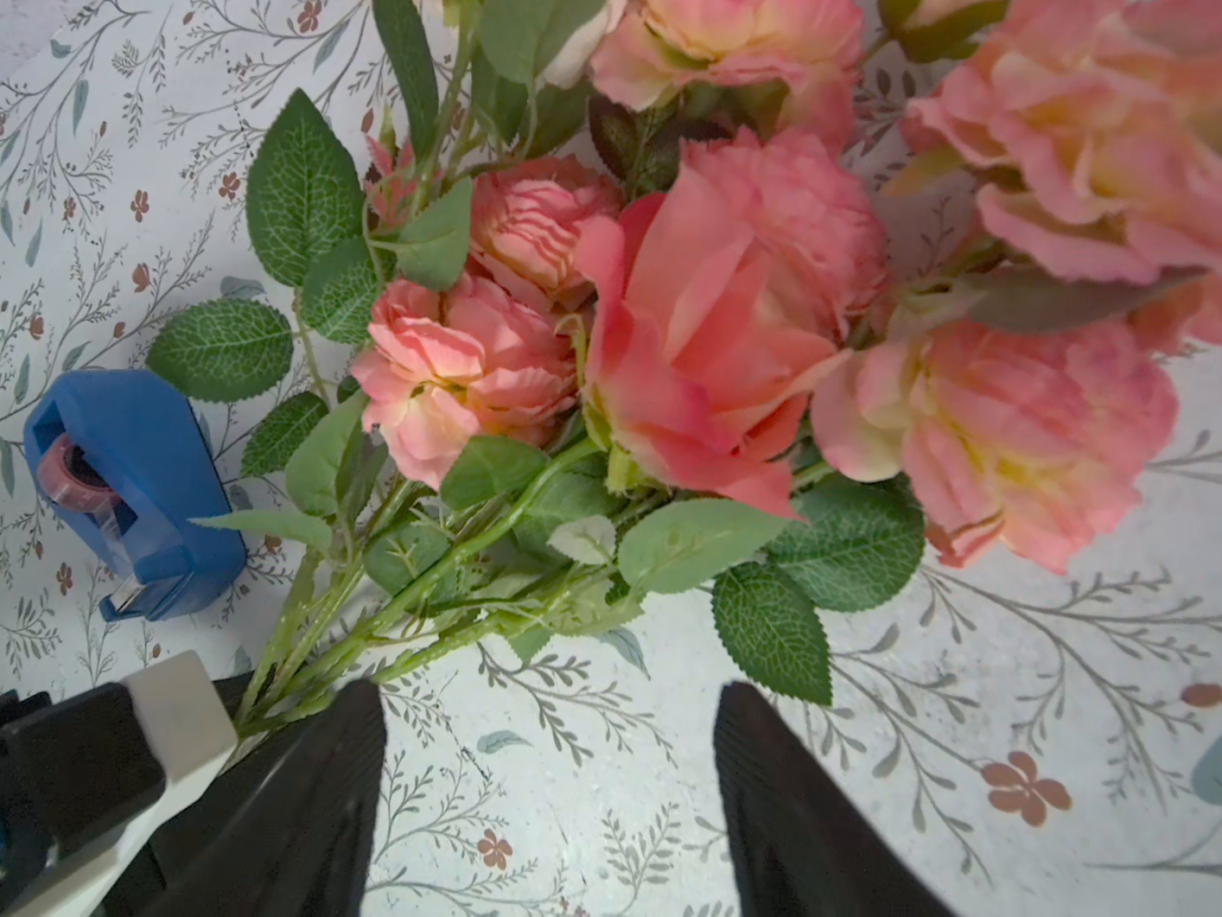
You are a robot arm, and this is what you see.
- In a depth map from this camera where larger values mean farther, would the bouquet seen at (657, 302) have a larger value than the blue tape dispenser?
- no
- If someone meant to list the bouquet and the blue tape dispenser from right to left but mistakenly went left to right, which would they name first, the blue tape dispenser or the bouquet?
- the blue tape dispenser
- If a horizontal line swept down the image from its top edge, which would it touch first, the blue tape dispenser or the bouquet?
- the bouquet
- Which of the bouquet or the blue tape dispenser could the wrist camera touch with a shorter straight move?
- the bouquet
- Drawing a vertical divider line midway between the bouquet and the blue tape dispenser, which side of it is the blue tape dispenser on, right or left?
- left
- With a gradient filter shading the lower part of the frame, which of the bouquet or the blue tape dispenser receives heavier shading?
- the blue tape dispenser
